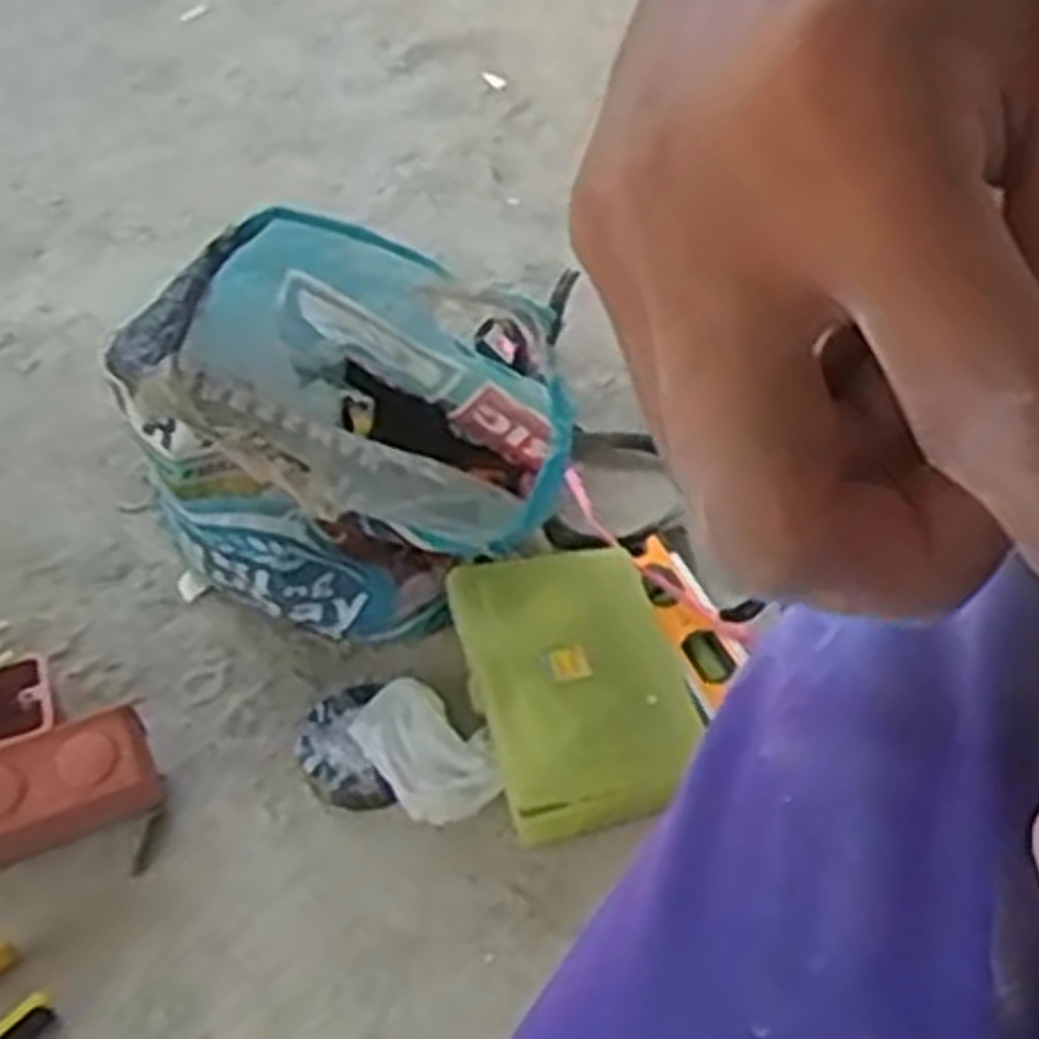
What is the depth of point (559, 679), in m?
0.755
